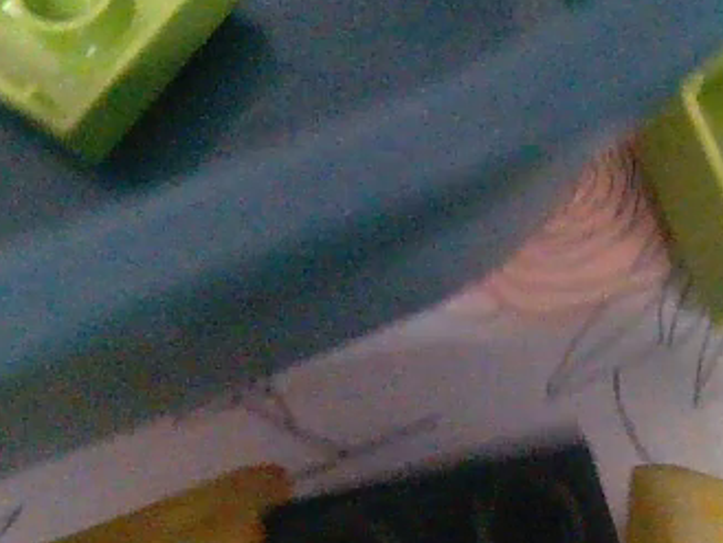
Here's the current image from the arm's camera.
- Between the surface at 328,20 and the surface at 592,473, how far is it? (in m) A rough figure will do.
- roughly 0.07 meters
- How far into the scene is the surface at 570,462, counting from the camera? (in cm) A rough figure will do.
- roughly 8 centimeters
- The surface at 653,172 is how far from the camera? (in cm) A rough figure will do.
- roughly 10 centimeters
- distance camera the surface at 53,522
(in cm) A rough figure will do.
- roughly 10 centimeters
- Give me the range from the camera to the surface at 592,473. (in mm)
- roughly 83 millimeters
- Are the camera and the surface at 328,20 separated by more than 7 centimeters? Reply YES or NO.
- YES
